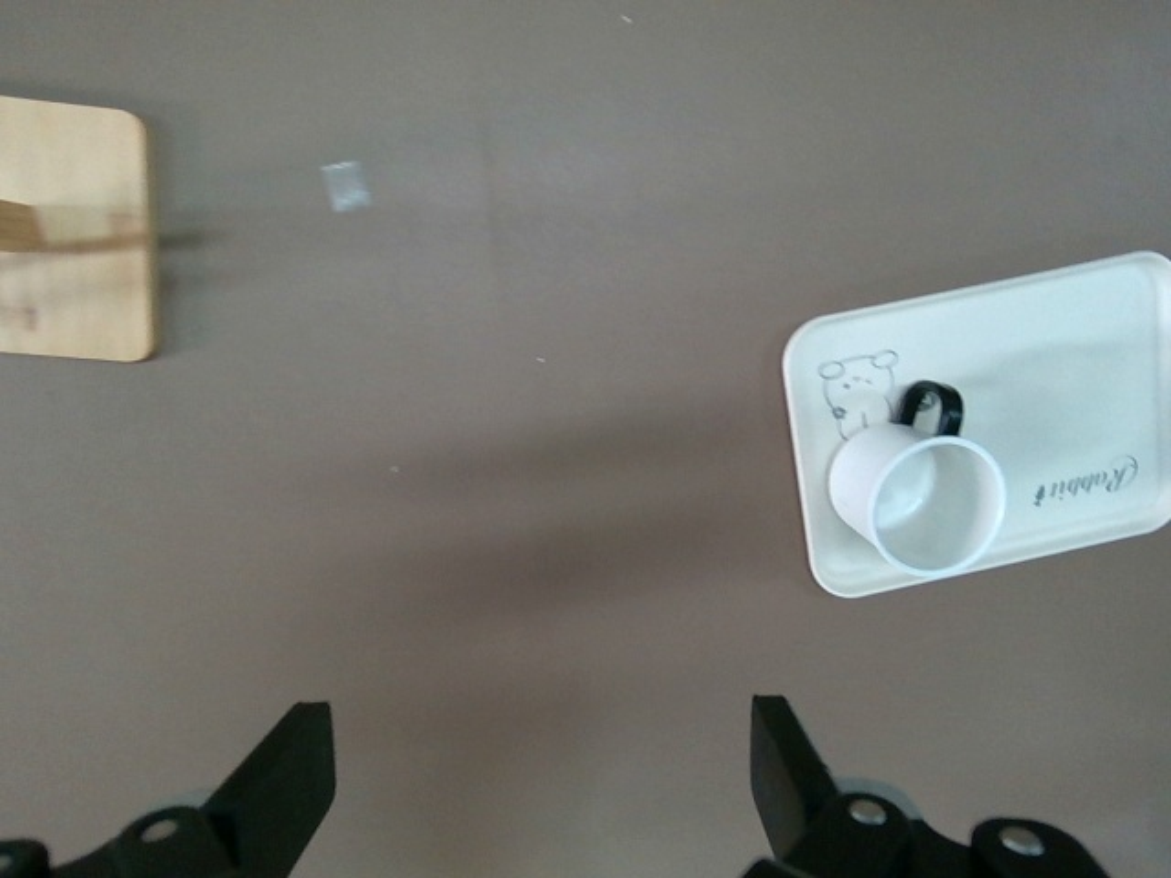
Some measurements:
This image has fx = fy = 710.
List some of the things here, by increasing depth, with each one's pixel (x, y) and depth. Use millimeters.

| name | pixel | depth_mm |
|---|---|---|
| light wooden board | [77, 264] | 455 |
| white rectangular tray | [1063, 375] | 532 |
| white mug | [932, 507] | 536 |

